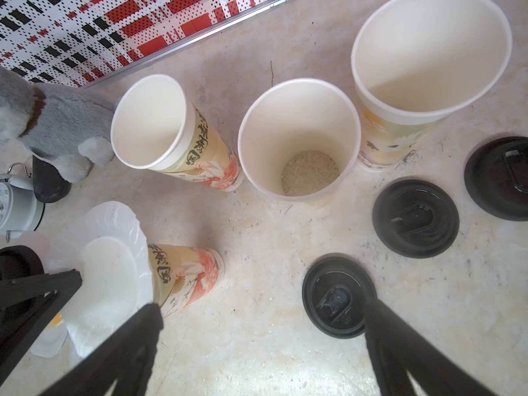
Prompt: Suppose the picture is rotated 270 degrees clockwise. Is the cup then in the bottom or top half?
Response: top

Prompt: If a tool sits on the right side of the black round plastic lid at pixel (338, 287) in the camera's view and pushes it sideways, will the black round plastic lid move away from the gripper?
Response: no

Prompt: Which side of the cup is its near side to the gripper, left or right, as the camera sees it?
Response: left

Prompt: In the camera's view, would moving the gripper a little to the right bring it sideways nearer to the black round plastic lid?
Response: yes

